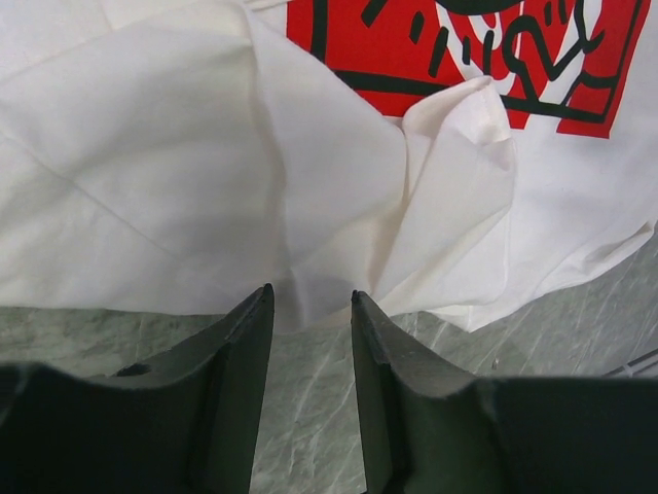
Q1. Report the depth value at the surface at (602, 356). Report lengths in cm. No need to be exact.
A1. The depth is 42 cm.

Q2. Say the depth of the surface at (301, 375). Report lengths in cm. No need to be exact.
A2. Somewhere near 21 cm.

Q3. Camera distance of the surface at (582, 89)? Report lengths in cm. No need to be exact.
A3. It's about 25 cm away.

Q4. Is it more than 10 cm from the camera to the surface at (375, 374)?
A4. No.

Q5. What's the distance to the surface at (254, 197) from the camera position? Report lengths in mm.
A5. That's 157 mm.

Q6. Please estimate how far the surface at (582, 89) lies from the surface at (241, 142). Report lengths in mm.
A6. approx 226 mm

